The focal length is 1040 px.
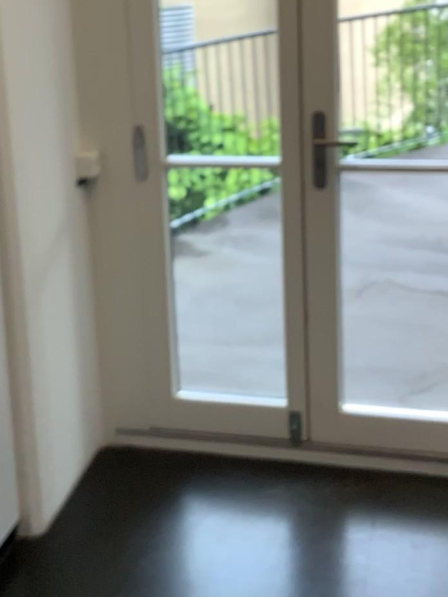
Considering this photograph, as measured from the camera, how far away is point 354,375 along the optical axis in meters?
3.91

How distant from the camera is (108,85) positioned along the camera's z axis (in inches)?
121

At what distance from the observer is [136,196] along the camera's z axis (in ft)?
10.5

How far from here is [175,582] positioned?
2.78 metres

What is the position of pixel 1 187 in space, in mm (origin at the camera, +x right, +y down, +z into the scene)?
(-583, -291, 2706)

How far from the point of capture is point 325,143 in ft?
9.95

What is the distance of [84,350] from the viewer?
3.33 m

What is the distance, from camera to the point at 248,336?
415 cm

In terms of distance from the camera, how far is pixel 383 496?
10.4 ft

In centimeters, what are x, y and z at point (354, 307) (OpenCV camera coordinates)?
(54, 3, 442)

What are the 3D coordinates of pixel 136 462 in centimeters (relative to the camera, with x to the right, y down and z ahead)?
(-28, 51, 339)

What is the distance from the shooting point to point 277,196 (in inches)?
122
